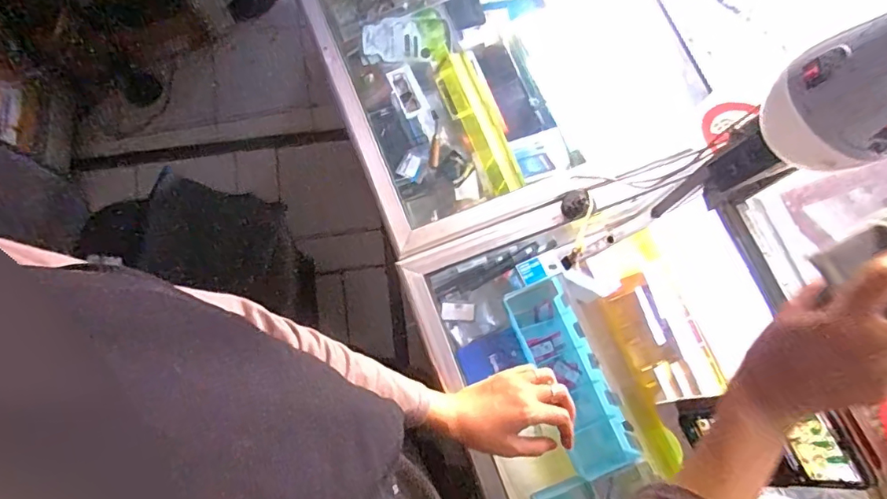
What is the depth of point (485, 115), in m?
0.809
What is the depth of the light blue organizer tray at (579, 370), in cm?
72.4
